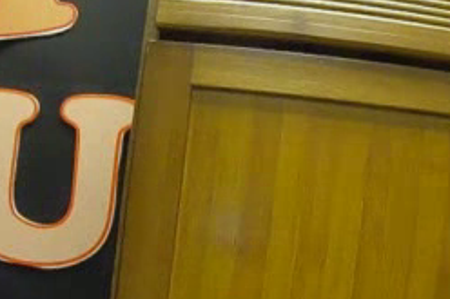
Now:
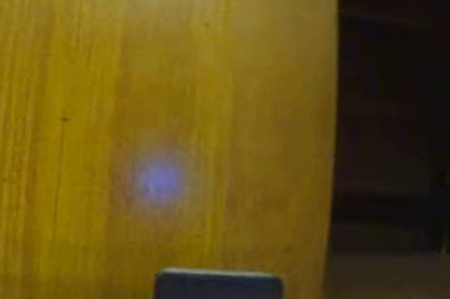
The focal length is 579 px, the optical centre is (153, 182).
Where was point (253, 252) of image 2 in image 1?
out of view
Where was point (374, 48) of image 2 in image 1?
out of view
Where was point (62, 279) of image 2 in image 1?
out of view
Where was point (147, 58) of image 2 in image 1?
out of view
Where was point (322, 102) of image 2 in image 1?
out of view
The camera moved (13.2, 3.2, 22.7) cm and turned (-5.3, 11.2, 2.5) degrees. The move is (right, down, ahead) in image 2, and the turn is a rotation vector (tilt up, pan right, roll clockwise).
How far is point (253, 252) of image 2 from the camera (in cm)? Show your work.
Same point in image 1: out of view, so can't triangulate
Estimated depth ~ 16.8 cm
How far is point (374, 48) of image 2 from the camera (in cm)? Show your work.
Same point in image 1: out of view, so can't triangulate
Estimated depth ~ 50.7 cm
